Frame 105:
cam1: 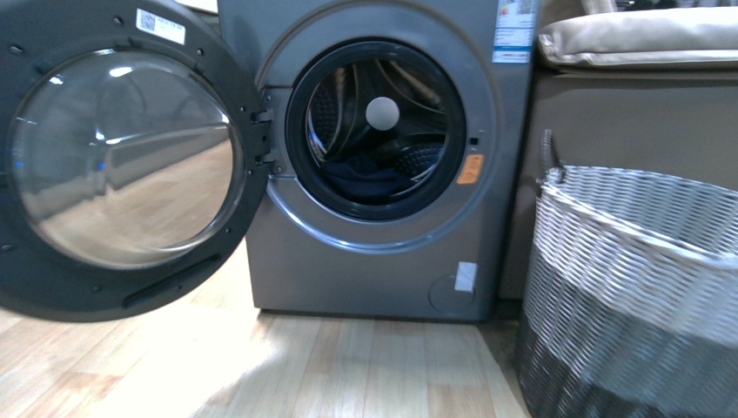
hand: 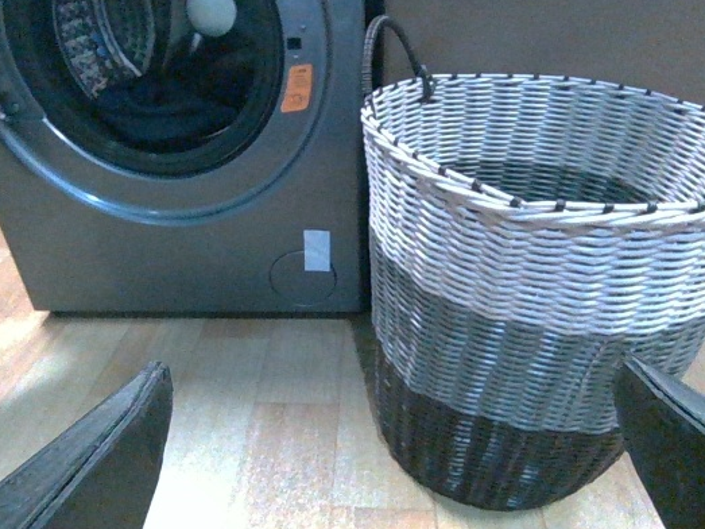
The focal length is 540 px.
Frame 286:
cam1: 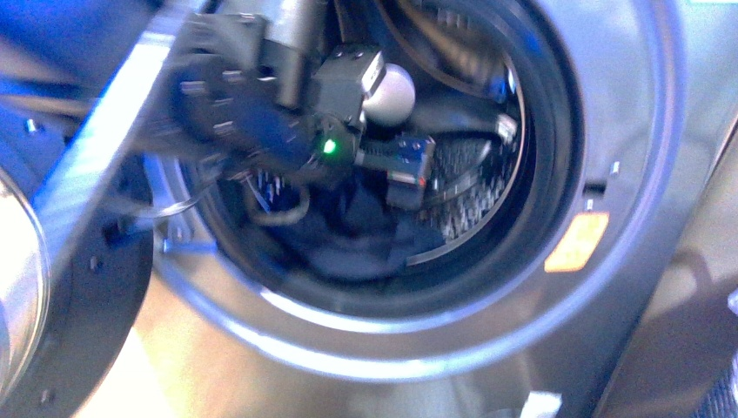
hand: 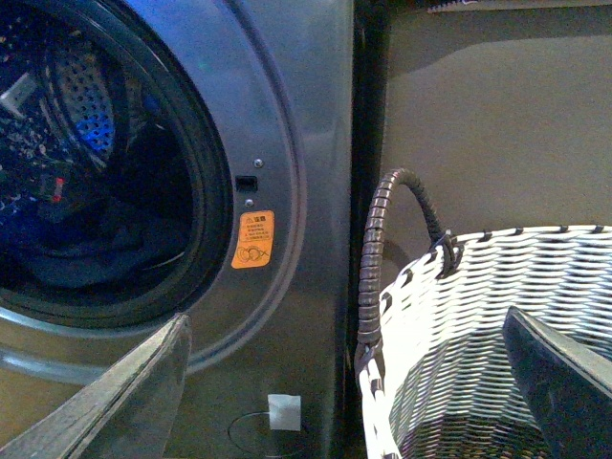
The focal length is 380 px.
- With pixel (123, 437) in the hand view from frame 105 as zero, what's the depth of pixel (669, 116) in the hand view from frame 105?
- Around 0.554 meters.
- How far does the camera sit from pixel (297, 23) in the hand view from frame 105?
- Around 0.639 meters.
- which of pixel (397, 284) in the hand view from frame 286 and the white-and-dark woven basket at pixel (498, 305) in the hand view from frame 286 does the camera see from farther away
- The white-and-dark woven basket at pixel (498, 305) in the hand view from frame 286.
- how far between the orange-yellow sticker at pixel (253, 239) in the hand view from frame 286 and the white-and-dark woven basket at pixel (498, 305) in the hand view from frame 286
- Around 0.251 meters.
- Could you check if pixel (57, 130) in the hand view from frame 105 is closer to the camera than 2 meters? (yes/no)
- Yes.
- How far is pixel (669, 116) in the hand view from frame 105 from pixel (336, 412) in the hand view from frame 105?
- Around 0.578 meters.
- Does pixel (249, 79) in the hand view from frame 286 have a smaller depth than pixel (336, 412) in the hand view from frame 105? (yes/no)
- Yes.
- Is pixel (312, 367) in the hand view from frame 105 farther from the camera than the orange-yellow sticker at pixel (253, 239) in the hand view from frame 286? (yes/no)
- Yes.
